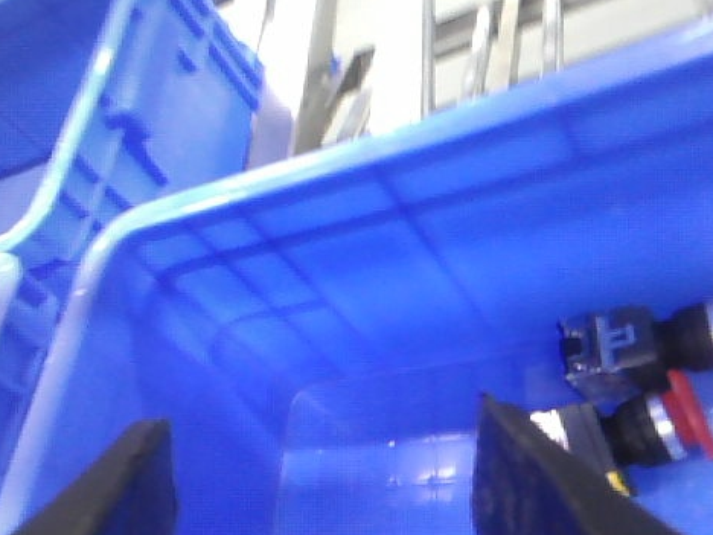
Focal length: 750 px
Compare the depth of the spot at (x=346, y=247) and the spot at (x=73, y=243). Which is farther? spot at (x=73, y=243)
Which is further into the scene, the spot at (x=49, y=488) or the spot at (x=131, y=471)? spot at (x=49, y=488)
Estimate depth: the spot at (x=194, y=99). Give it in millimetres. Just the number. 544
